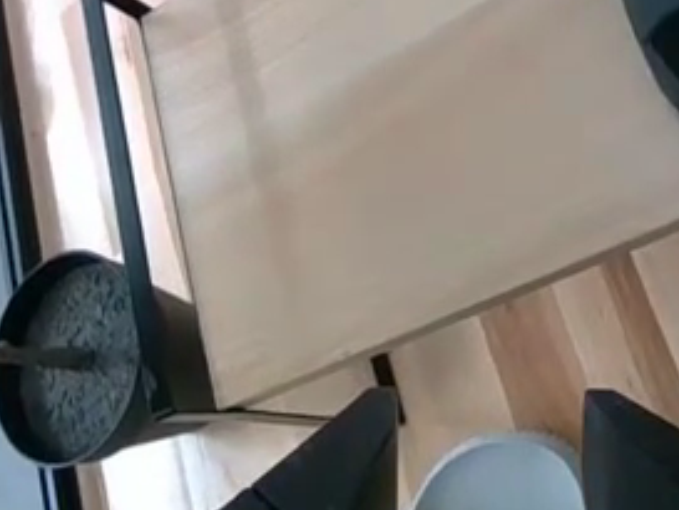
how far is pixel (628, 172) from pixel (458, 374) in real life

0.20 m

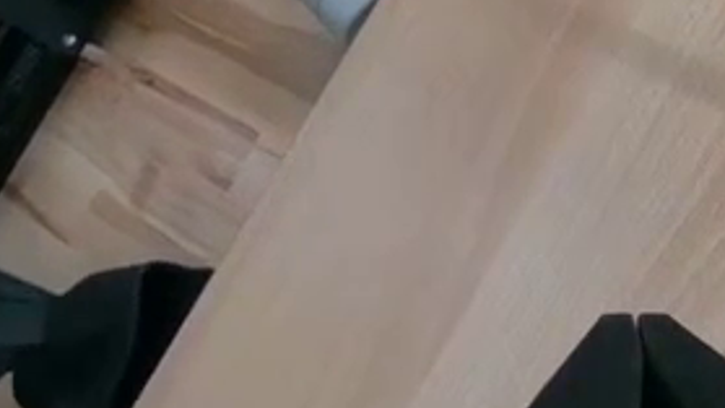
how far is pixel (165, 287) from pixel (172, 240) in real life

0.06 m

